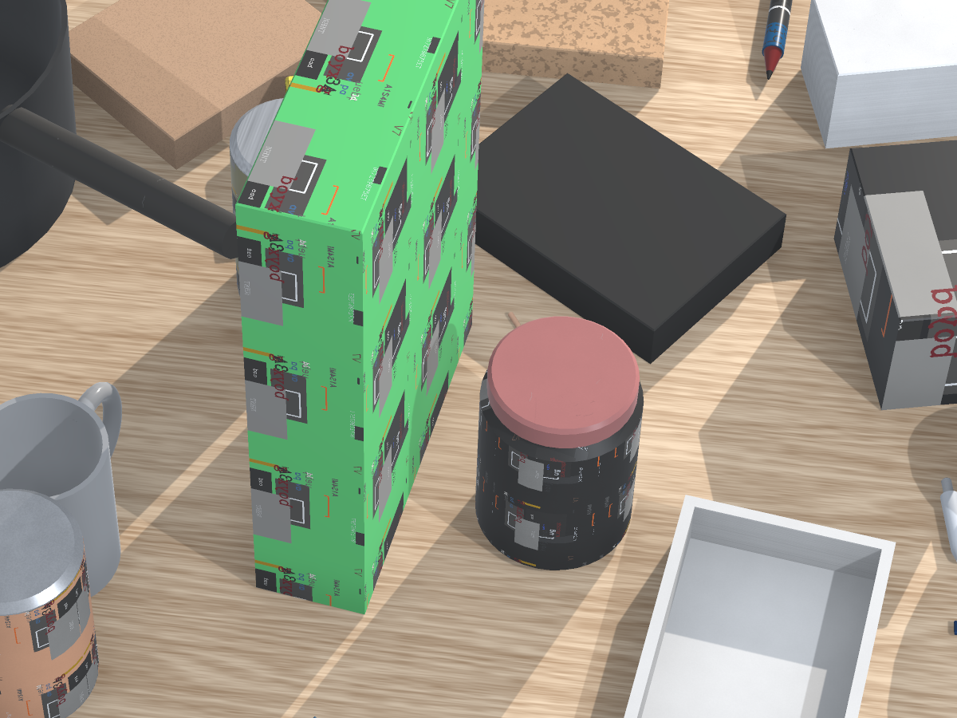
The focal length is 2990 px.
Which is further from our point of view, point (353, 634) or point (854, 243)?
point (854, 243)

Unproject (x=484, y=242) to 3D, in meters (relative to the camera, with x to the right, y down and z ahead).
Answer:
(0.003, -0.066, 1.694)

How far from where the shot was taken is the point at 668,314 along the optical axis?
64.35 inches

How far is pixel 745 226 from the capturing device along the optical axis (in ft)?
5.50

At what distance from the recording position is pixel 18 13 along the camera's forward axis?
68.31 inches

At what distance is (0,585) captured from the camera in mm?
1412

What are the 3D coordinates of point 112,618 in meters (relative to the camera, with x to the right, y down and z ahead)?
(-0.188, 0.133, 1.534)

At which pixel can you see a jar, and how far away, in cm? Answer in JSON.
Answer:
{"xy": [558, 443], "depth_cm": 147.5}

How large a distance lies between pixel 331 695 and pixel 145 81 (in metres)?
0.42

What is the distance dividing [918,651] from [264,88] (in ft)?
1.69

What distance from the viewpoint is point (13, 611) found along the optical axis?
1407mm

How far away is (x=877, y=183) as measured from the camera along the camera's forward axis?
1636mm

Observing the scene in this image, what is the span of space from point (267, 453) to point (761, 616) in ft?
0.91

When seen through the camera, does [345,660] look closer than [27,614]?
No

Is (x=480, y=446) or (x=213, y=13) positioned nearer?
(x=480, y=446)

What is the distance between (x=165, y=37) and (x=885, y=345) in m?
0.47

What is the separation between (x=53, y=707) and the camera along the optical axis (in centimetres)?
147.8

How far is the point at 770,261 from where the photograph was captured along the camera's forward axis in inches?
66.95
